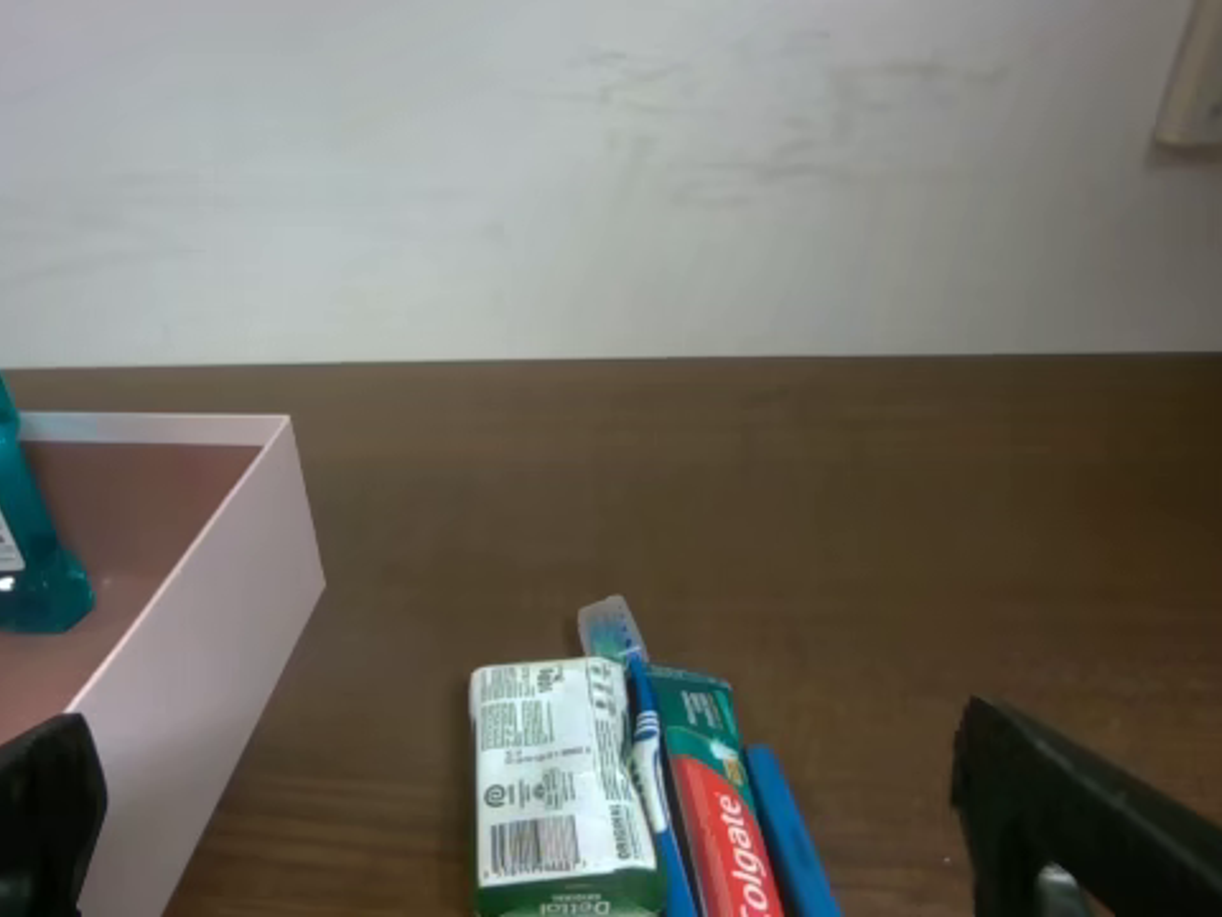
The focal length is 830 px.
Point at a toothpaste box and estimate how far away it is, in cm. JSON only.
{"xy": [734, 874], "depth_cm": 24.1}
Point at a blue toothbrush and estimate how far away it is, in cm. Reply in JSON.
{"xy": [609, 632], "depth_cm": 34.5}
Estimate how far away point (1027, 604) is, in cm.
36.4
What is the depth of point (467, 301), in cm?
62.0
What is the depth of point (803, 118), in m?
0.531
